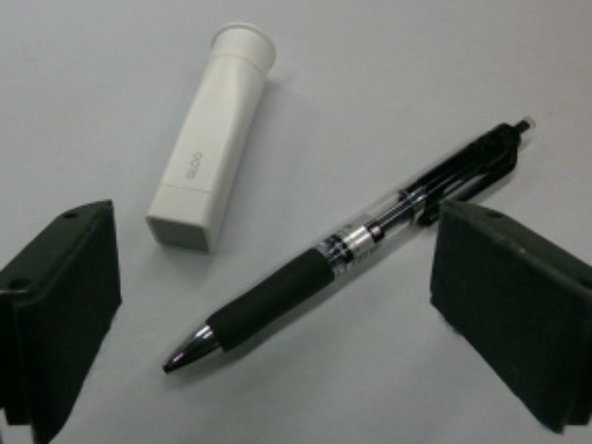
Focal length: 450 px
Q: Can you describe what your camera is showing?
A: A black and clear click pen and a white tube-shaped object lie on a plain pale surface, with two dark gripper jaws at the left and right edges.
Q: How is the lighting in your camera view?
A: Rather dim, with darker corners.
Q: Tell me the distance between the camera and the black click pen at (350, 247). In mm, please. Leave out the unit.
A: 135
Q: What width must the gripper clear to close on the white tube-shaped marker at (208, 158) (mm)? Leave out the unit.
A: 22
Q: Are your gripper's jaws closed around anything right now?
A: No, they're open and empty.
